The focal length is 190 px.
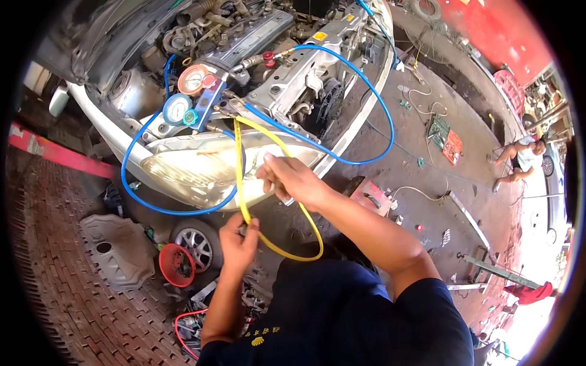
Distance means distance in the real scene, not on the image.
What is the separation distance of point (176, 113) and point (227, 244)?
0.326m

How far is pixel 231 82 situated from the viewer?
1.752 feet

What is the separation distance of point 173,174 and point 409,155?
6.135 ft

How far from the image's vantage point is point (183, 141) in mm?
373

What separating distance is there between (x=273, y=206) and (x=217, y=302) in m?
1.059

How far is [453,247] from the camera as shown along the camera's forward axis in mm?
1356

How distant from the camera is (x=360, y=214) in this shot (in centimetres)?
31.4

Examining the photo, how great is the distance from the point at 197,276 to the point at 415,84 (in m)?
3.059

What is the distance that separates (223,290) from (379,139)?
5.514 ft

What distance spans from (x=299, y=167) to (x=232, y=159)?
6.39 inches

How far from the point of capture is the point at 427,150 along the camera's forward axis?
1561 mm

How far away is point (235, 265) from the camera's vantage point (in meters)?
0.354

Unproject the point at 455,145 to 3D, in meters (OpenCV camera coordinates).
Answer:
(1.903, -0.436, 1.529)

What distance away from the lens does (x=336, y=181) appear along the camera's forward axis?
1.497 m

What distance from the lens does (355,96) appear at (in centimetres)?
162.7

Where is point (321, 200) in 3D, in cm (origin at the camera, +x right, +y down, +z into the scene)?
(5.0, 3.0, 31.7)

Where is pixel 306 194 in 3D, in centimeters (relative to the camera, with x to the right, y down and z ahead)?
(2.5, 1.9, 31.6)

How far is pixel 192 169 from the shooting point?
0.373m

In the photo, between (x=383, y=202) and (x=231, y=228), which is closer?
(x=231, y=228)
